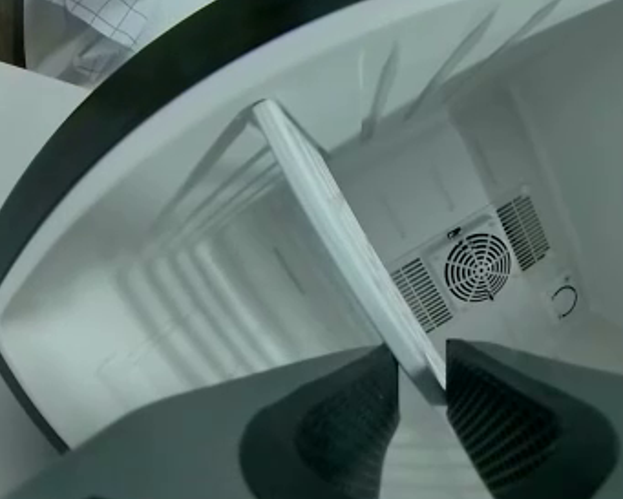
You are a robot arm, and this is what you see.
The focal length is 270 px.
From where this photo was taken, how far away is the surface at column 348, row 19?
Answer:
Roughly 5.8 cm
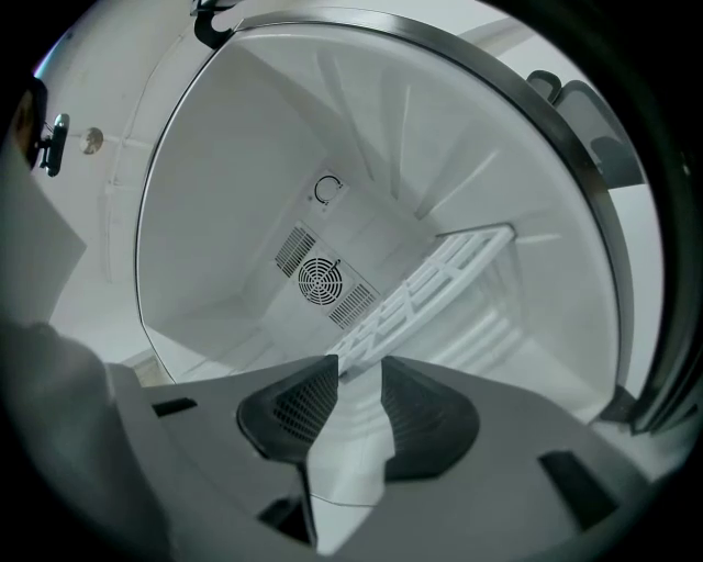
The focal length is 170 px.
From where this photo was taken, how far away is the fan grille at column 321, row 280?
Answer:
Roughly 28.2 cm
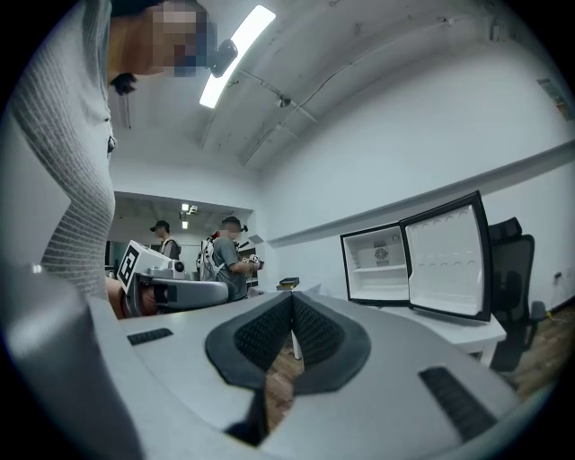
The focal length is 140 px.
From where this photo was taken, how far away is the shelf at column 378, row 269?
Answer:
Roughly 75.4 cm
